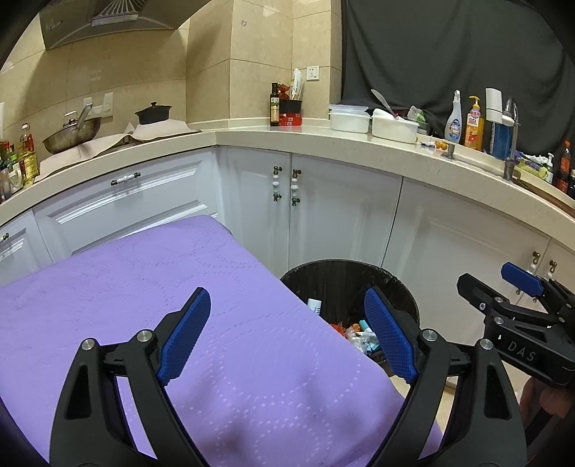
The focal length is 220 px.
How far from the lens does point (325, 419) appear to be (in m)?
0.145

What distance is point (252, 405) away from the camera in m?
0.157

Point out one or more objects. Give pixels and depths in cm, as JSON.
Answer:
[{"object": "purple tablecloth", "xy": [143, 305], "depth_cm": 24.9}]

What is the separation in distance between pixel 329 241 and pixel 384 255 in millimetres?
181

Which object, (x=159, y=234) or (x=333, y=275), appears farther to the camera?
(x=333, y=275)

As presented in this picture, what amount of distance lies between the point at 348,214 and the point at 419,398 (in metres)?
0.584

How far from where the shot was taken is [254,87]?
0.944 metres

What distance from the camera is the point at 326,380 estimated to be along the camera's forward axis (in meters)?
0.182

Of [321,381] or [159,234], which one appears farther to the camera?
[159,234]

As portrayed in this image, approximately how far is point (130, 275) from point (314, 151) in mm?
518

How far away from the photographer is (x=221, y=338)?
0.221m

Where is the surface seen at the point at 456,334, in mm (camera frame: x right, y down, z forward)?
(494, 302, 460)

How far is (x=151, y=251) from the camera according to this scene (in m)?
0.361

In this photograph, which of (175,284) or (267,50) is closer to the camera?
(175,284)

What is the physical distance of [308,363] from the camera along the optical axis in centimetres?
20.1

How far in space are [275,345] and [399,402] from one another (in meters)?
0.152

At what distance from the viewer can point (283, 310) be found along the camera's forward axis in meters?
0.266

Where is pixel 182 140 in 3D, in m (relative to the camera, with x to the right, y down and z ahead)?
(-0.401, -0.347, 0.719)
